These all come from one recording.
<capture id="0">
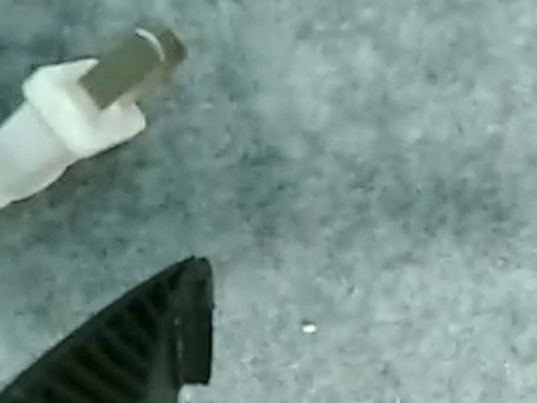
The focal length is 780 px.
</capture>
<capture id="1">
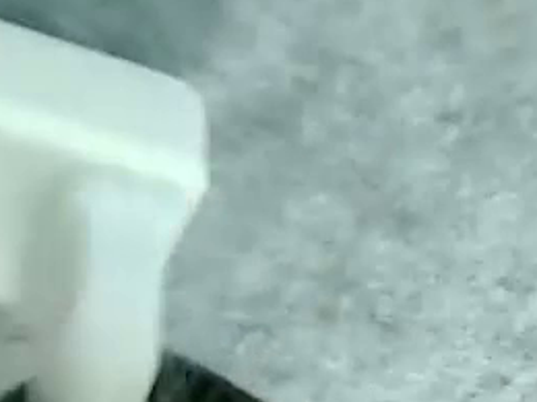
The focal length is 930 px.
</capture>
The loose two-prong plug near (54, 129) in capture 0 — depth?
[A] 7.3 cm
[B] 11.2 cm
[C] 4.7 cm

B

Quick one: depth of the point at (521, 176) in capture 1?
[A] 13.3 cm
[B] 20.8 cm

A

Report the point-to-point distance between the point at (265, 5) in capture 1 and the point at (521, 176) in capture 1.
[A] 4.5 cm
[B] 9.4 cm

A

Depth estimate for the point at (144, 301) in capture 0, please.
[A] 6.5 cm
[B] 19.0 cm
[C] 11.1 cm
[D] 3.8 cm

C

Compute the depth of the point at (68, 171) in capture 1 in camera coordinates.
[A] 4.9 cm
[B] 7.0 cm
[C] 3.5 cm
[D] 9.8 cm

D

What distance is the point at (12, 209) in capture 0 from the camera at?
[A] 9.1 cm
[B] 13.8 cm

B

